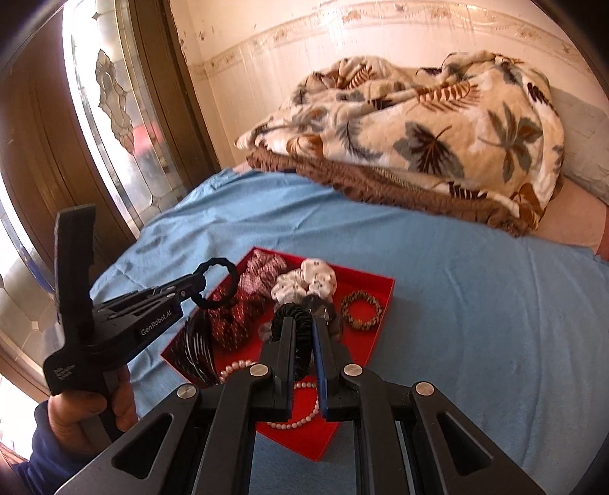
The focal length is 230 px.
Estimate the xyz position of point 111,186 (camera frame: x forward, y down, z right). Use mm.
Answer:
(706, -325, -799)

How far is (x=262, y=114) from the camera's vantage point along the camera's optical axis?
89.8 cm

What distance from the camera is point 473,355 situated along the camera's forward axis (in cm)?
21.4

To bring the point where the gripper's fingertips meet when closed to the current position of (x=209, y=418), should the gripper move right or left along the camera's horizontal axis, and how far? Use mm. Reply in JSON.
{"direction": "left", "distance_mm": 32}

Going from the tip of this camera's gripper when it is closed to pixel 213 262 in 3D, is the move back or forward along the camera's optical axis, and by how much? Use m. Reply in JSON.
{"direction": "forward", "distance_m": 0.100}

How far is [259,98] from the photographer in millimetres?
840

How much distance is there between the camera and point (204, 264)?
231 mm

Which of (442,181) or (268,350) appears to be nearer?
(268,350)

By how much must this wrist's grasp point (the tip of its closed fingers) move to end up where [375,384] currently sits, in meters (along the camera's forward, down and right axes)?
(-0.061, 0.005, 0.024)

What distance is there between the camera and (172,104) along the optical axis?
2.615 ft

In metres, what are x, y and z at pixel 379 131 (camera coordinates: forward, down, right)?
(0.400, -0.266, 0.159)

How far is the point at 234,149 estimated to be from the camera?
114.3 cm

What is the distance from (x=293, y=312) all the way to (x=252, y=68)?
1075mm

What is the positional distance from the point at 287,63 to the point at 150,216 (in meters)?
0.899

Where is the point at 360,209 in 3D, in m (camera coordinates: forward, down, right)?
(0.488, -0.116, 0.130)

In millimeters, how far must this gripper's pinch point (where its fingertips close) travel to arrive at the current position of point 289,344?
34

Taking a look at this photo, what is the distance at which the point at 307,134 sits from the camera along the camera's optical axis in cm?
51.7

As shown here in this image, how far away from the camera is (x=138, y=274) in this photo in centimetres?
45.5

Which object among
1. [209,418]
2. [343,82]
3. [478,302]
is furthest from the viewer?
[343,82]

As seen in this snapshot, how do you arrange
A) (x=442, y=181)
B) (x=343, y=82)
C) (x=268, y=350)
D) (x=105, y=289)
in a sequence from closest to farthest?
(x=268, y=350) < (x=442, y=181) < (x=105, y=289) < (x=343, y=82)

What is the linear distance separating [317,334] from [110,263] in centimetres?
106.9

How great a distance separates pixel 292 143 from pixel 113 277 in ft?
1.864

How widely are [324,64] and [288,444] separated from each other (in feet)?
3.246

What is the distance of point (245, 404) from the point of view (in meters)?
0.060

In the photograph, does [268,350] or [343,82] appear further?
[343,82]

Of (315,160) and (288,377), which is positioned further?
(315,160)

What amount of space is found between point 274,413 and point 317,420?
0.603ft
